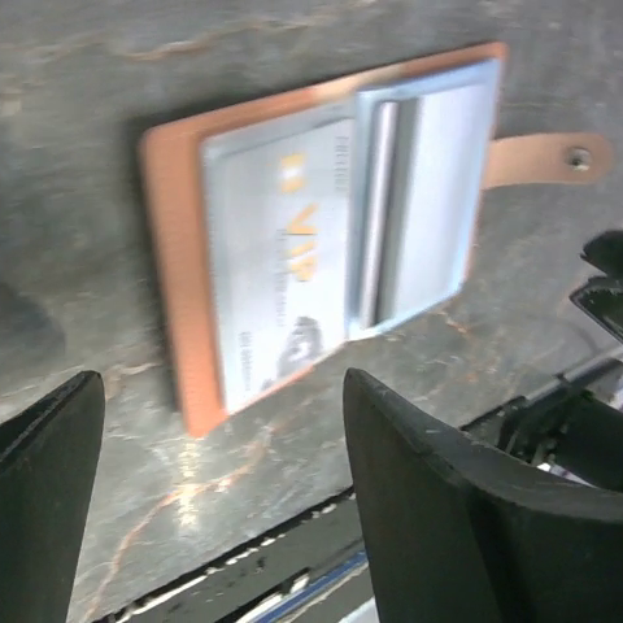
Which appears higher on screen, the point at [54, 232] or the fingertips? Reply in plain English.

In the photo, the point at [54, 232] appears higher than the fingertips.

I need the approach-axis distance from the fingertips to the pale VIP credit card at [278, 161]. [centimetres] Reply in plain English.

Measured along the approach axis, the fingertips are short of the pale VIP credit card at [278, 161] by 5.5 centimetres.

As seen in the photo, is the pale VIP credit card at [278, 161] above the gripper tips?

Yes.

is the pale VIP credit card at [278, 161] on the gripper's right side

yes

